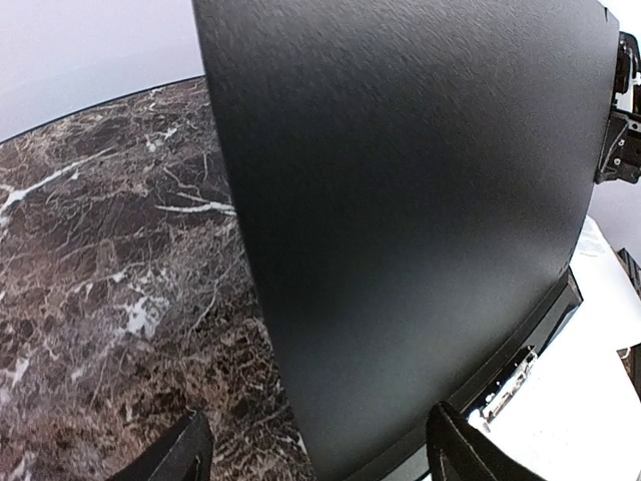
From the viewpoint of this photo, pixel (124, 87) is 34 cm away.
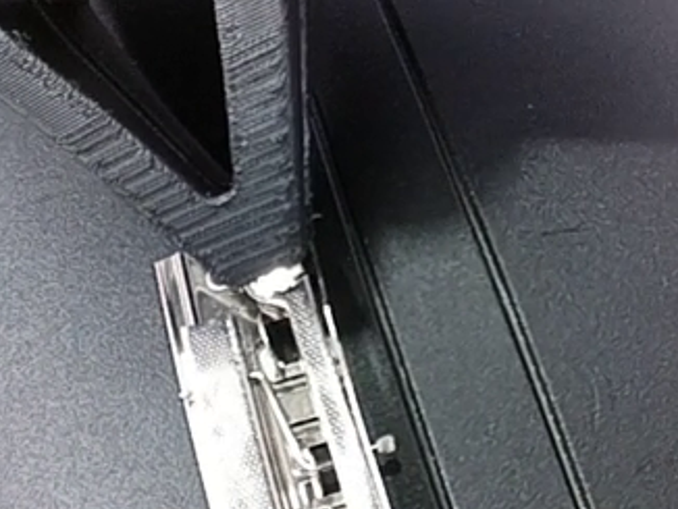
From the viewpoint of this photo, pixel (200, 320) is 12 cm away.
